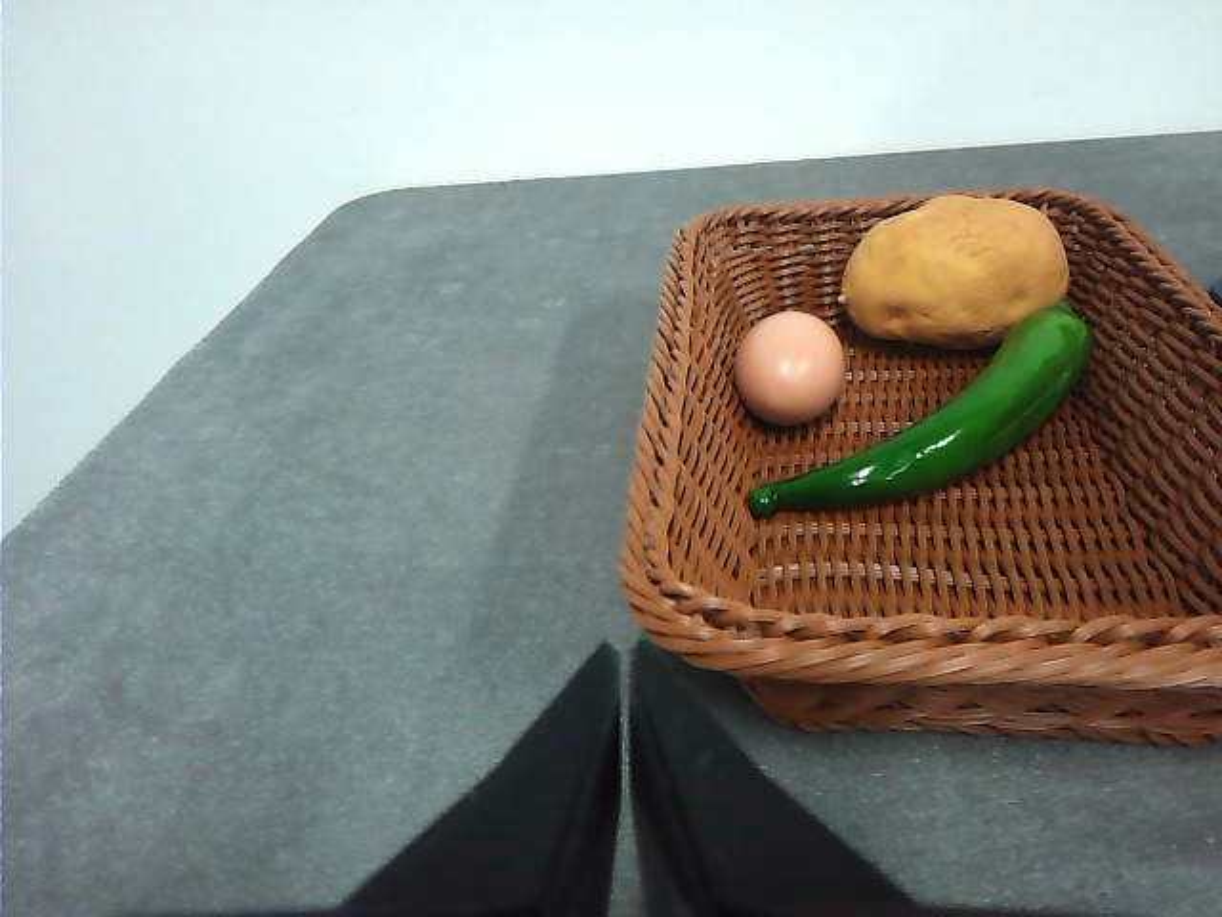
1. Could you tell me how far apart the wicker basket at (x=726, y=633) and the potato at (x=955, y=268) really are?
225mm
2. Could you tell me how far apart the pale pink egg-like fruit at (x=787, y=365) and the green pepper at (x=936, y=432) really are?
61mm
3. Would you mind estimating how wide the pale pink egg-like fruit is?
43mm
